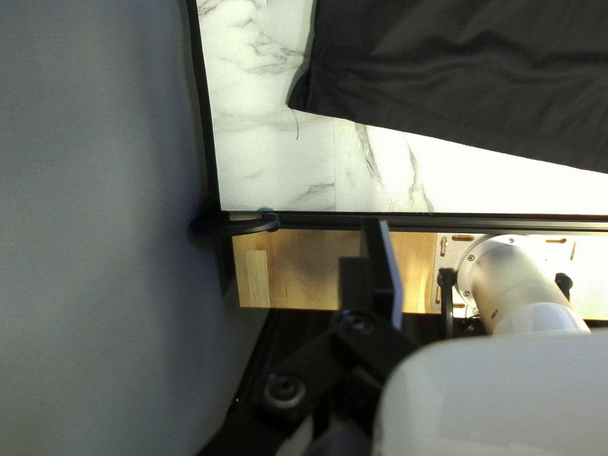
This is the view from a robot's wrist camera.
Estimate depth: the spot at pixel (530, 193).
The camera is 22.5 inches from the spot at pixel (530, 193).
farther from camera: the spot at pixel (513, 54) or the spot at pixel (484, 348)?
Looks like the spot at pixel (513, 54).
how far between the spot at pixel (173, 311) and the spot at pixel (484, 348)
About 21.0 inches apart.
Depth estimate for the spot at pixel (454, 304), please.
That's 24.8 inches.
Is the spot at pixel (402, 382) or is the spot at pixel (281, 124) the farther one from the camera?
Probably the spot at pixel (281, 124).
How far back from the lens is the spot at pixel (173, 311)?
22.4 inches from the camera.
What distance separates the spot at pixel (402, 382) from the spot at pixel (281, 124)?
The distance is about 21.0 inches.
